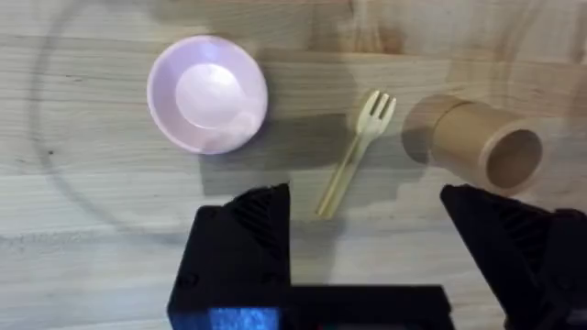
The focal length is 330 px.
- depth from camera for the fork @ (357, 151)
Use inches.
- Roughly 10.7 inches from the viewpoint.
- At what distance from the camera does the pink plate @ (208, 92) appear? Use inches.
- I'd estimate 9.1 inches.
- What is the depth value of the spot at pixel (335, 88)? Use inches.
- 9.9 inches, roughly.
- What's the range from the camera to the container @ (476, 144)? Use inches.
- Looks like 9.2 inches.
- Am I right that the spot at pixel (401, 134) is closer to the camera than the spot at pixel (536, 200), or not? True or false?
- True.
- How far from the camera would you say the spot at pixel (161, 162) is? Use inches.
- About 9.7 inches from the camera.
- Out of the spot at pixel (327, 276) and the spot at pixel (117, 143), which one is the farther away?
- The spot at pixel (327, 276) is the more distant one.
